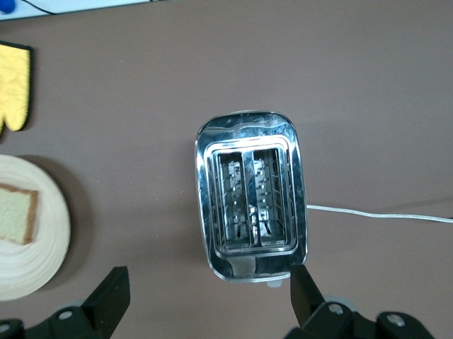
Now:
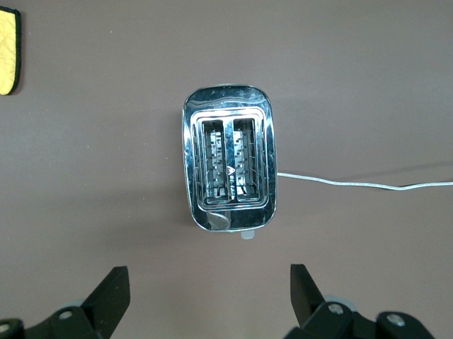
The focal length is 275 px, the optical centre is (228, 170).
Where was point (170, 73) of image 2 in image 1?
[183, 101]
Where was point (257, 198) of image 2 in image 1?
[285, 240]
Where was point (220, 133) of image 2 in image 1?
[239, 164]
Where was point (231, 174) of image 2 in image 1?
[253, 214]
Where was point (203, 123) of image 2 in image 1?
[219, 155]
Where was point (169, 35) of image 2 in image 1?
[182, 61]
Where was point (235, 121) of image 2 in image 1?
[255, 151]
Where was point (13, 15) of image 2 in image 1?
[26, 51]
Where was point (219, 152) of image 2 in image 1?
[239, 185]
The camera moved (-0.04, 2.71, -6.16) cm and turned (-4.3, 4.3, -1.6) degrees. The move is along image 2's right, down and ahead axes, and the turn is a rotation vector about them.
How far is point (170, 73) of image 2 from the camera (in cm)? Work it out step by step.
In image 1: (183, 101)
Lens distortion: small
Corrected for the turn = (183, 101) rotated by (4.3, -4.3, 1.6) degrees = (163, 76)
Shift in x = 163 − 170 = -7 px, too small to triangulate
Estimated depth ≈ 61.2 cm
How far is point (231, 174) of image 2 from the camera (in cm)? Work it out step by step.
In image 1: (253, 214)
Lens distortion: small
Corrected for the turn = (253, 214) rotated by (4.3, -4.3, 1.6) degrees = (231, 193)
Shift in y = 193 − 174 = 19 px
Pixels from centre = 193 − 170 = 23 px
Depth = (focal length × move down − pixels from centre × move ahead) / shift = (275 × 2.71 − 23 × (-6.16)) / 19 = (745.25 − (-141.68)) / 19 = 886.93 / 19 = 46.7 cm
